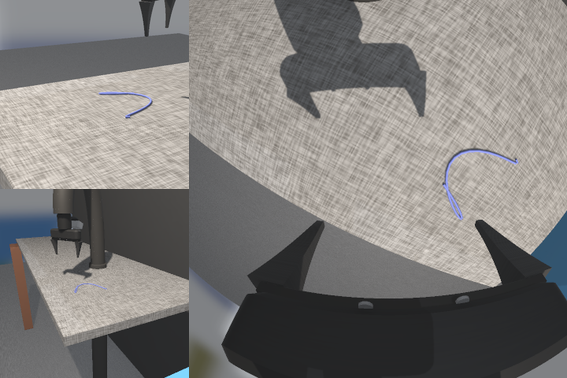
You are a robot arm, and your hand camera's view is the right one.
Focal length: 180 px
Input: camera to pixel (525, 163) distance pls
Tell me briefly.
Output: It's about 193 mm away.
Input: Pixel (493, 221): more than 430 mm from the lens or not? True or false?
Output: false
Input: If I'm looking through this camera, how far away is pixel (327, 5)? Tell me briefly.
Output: The depth is 129 mm.
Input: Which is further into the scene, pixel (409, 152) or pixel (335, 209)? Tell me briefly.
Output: Pixel (335, 209).
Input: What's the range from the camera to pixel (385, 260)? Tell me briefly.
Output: 1499 mm.
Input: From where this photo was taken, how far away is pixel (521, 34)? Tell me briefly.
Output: The depth is 119 mm.
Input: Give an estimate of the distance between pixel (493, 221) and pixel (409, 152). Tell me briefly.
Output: About 170 mm.
